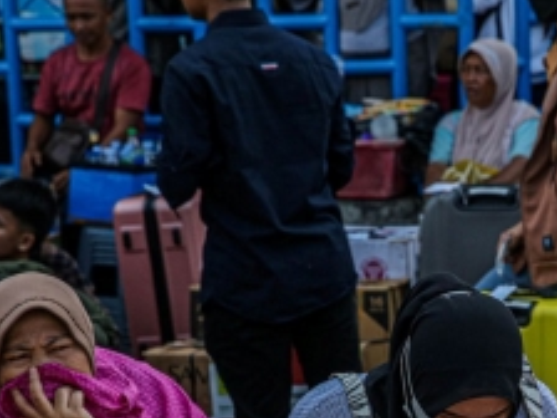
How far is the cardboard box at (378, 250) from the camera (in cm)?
692.2
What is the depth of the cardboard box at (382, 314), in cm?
648.0
